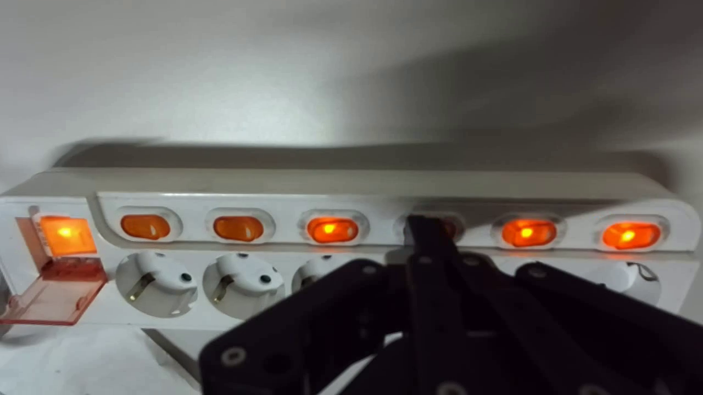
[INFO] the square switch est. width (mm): 22
